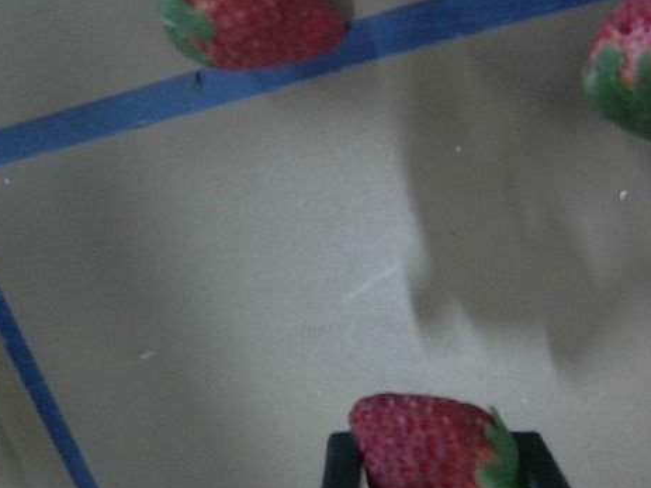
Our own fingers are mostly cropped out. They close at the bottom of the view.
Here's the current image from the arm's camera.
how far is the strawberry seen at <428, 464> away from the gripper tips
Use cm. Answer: Around 3.5 centimeters.
